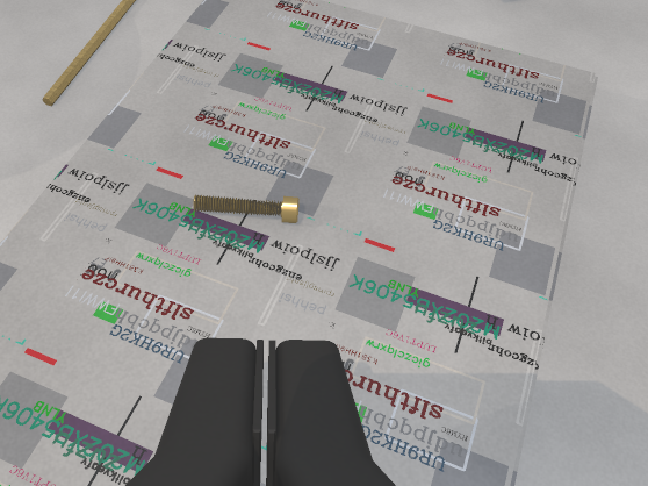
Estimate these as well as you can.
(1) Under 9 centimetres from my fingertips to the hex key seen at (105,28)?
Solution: no
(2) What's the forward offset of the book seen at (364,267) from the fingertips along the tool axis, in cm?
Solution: Roughly 4.9 centimetres ahead of the tips.
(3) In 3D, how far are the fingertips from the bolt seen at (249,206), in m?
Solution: I'd put it at 0.060 metres.
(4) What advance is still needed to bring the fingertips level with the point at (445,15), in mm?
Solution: About 171 millimetres, forward only.
